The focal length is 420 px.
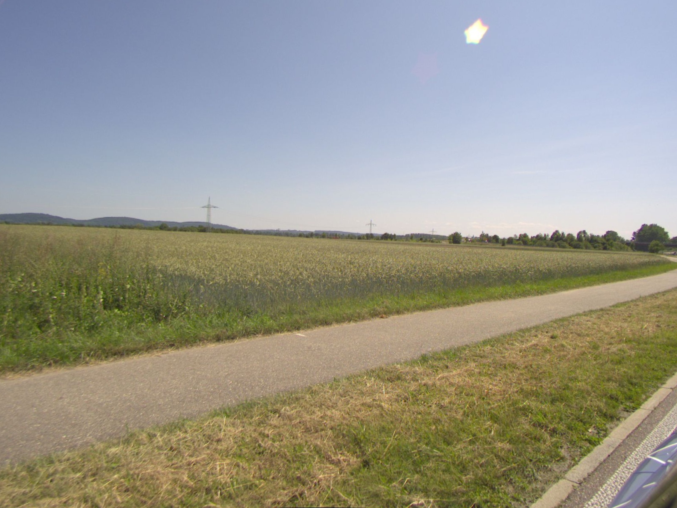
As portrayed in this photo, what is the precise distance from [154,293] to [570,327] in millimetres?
8942

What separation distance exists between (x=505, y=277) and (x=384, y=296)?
26.1 ft

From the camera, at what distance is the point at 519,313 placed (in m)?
11.2

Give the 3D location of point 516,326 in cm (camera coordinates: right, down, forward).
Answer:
(391, 153, 943)

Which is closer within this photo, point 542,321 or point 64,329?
point 64,329

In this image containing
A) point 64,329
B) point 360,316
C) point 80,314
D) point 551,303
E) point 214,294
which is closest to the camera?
point 64,329

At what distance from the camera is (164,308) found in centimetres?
866

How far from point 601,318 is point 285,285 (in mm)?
7374

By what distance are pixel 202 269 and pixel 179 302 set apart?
449 centimetres

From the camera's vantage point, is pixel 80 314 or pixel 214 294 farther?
pixel 214 294

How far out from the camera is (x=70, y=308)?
7.98 meters

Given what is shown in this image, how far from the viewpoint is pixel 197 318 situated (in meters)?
8.20

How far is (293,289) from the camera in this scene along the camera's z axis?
983cm

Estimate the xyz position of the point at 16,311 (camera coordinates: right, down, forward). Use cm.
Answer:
(-613, 106, 778)

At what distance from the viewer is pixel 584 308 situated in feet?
41.2

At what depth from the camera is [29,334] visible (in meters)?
6.64

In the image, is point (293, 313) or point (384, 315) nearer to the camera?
point (293, 313)

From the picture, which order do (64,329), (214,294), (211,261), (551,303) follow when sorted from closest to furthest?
1. (64,329)
2. (214,294)
3. (551,303)
4. (211,261)

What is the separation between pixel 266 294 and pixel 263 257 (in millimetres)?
8927

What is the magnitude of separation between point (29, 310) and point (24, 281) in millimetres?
3112

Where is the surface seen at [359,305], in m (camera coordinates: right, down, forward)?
(0.51, 1.26, 10.61)

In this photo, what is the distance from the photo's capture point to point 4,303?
807 centimetres

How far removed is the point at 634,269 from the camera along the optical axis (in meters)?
31.6
